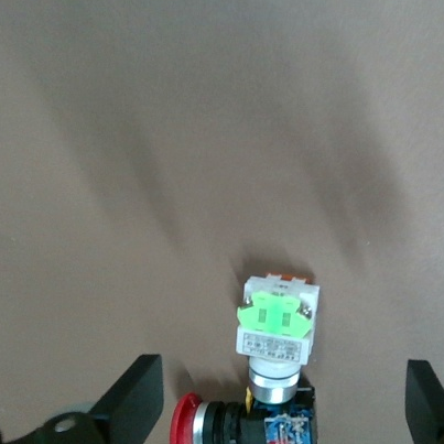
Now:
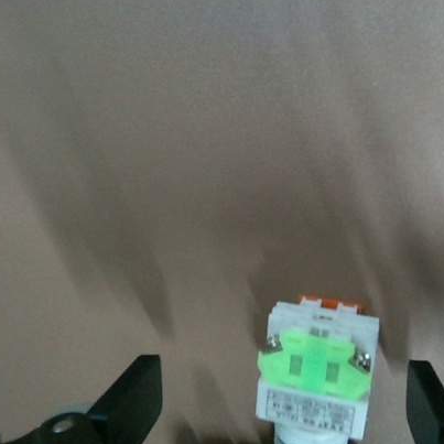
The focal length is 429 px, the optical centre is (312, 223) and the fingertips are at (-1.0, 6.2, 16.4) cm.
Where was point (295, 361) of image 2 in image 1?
[262, 313]
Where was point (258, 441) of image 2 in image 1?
[237, 380]
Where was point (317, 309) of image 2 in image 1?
[278, 280]
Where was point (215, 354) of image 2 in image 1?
[206, 315]
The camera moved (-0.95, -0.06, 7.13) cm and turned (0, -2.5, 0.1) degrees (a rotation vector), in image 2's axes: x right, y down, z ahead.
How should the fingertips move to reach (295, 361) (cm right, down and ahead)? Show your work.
Same point in image 1: (262, 313)
Lens distortion: small
Corrected for the turn = (262, 313) rotated by (0, 2.5, -0.1) degrees = (281, 313)
Parallax in y = 313 - 361 = -48 px
Pixels from centre = 313 - 223 = 90 px
Depth = (focal length × move down - pixels from centre × move ahead) / parallax = (429 × (-0.06) - 90 × 7.13) / (-48) = (-25.74 - 641.7) / (-48) = -667.44 / (-48) = 13.9 cm
Right of the camera = (x - centre x) × depth / focal length = (295 - 312) × 13.9 / 429 = -0.6 cm
Down from the camera = (y - centre y) × depth / focal length = (361 - 223) × 13.9 / 429 = 4.5 cm
From the fingertips = (right, down, depth) - fingertips = (-0.6, 4.5, 13.9) - (-1.0, 6.2, 16.4) = (0.4, -1.7, -2.5) cm
If I closed now, would that point be between the fingertips? no
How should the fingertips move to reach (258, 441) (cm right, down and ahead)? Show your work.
Same point in image 1: (237, 380)
Lens distortion: small
Corrected for the turn = (237, 380) rotated by (0, 2.5, -0.1) degrees = (256, 379)
Parallax in y = 379 - 441 = -62 px
Pixels from centre = 379 - 223 = 156 px
Depth = (focal length × move down - pixels from centre × move ahead) / parallax = (429 × (-0.06) - 156 × 7.13) / (-62) = (-25.74 - 1112.28) / (-62) = -1138.02 / (-62) = 18.4 cm
Right of the camera = (x - centre x) × depth / focal length = (258 - 312) × 18.4 / 429 = -2.3 cm
Down from the camera = (y - centre y) × depth / focal length = (441 - 223) × 18.4 / 429 = 9.4 cm
From the fingertips = (right, down, depth) - fingertips = (-2.3, 9.4, 18.4) - (-1.0, 6.2, 16.4) = (-1.3, 3.2, 2.0) cm
If I closed now, would that point be between the fingertips? no
